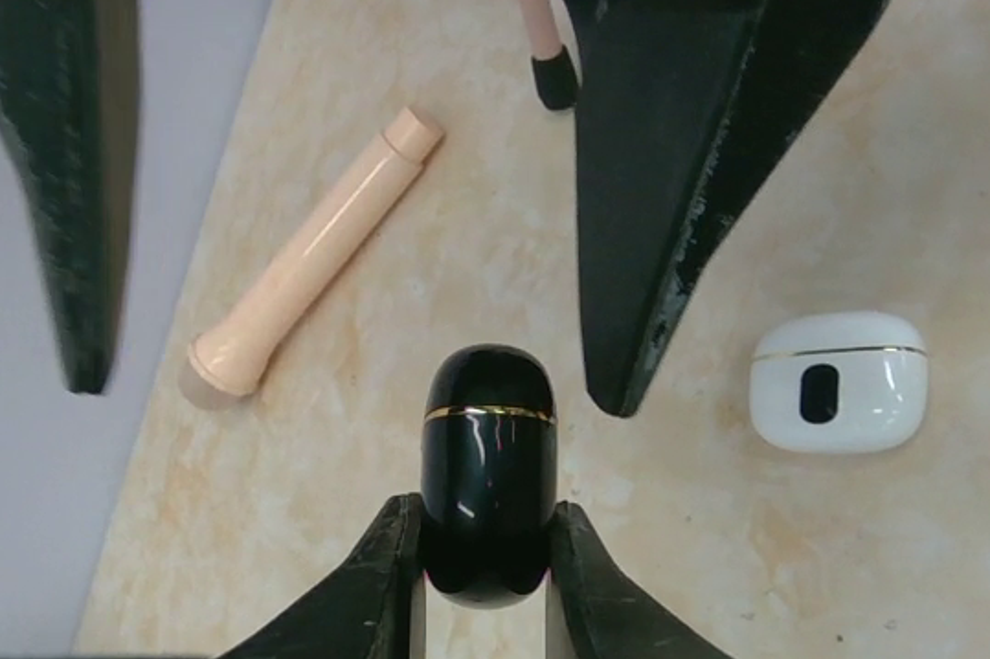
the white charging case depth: 24.3 cm.
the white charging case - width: 5.2 cm.
